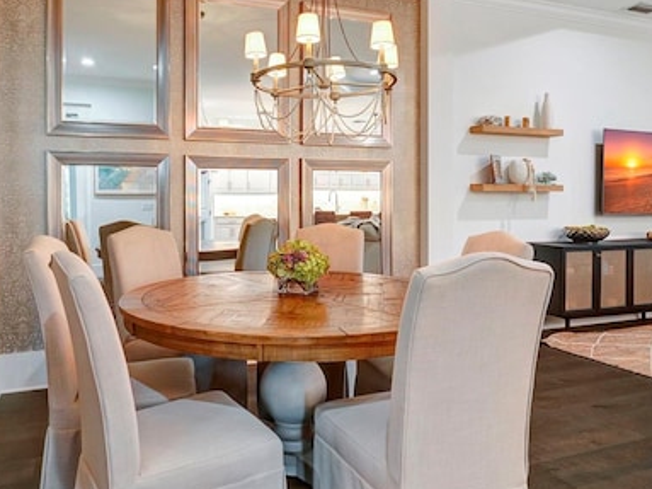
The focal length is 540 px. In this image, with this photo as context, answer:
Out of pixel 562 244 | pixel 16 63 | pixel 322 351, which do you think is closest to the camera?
pixel 322 351

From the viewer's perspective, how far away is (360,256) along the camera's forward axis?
3302mm

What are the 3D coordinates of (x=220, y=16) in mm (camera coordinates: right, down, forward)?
(-768, -1644, 3818)

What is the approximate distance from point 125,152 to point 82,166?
0.29 m

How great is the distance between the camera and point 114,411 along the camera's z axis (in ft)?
4.37

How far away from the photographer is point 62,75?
3.35 m

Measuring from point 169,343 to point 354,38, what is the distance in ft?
11.1

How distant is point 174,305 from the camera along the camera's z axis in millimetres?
1984

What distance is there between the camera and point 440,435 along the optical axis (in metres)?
1.45

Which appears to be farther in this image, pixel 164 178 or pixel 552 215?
pixel 552 215

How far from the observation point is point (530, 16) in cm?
517

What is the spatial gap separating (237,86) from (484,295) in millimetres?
2986

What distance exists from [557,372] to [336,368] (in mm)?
1953

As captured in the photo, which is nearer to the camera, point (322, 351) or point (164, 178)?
point (322, 351)

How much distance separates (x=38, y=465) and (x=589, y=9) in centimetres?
582

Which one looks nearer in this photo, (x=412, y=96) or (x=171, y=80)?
(x=171, y=80)

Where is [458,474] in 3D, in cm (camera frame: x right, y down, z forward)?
(35, 61, 149)

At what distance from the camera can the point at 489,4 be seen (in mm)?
4918

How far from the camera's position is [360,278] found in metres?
2.80

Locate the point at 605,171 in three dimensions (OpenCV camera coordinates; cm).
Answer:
(271, -72, 557)

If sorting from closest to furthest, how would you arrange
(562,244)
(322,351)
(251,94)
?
(322,351) < (251,94) < (562,244)

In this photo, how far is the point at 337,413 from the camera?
69.7 inches

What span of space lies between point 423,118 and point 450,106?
265 millimetres
